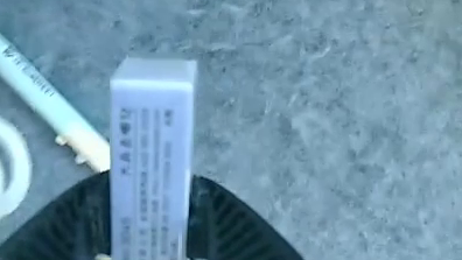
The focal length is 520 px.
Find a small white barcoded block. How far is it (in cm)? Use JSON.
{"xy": [151, 89], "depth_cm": 10.2}
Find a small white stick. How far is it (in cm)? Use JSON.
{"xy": [76, 133], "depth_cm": 22.4}
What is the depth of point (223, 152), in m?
0.23
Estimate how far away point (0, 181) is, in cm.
23.7
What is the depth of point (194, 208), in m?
0.12
